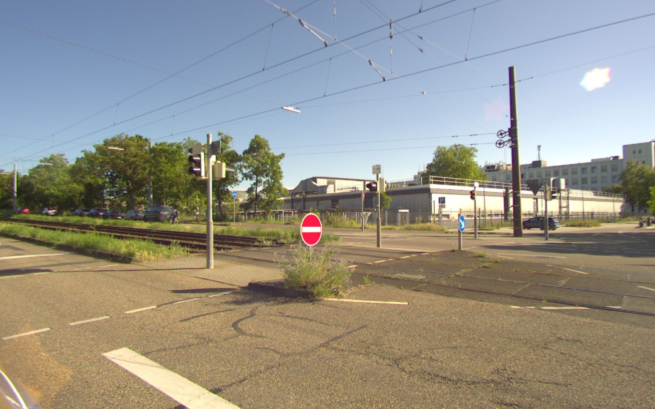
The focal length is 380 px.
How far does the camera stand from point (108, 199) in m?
71.8

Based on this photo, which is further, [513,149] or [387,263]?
[513,149]

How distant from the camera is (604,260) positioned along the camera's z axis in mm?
11482

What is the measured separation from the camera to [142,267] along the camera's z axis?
9.78 meters

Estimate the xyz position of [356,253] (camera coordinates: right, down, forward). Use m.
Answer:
(0.94, 1.58, 12.53)

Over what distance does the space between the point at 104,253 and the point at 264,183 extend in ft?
101

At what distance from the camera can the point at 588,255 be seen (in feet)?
43.3

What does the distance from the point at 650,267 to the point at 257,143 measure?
38.5m

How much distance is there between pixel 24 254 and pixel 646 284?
56.6 feet

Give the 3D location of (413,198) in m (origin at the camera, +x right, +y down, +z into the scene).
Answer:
(11.73, -0.83, 52.10)

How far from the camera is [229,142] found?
4718 cm

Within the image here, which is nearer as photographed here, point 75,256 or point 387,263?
point 387,263

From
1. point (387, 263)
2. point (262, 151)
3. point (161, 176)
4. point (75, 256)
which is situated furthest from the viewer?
point (161, 176)

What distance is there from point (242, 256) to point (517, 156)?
68.6 ft

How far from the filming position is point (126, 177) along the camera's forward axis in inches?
2309

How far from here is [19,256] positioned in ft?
39.2

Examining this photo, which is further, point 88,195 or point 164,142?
point 88,195

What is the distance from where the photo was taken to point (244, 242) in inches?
715

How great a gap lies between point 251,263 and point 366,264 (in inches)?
119

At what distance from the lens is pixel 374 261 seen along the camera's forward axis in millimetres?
10628

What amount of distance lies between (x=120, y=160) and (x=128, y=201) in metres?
13.6

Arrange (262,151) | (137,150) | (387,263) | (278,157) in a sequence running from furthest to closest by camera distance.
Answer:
(137,150), (262,151), (278,157), (387,263)

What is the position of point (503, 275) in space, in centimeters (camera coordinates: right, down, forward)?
(392, 153, 859)
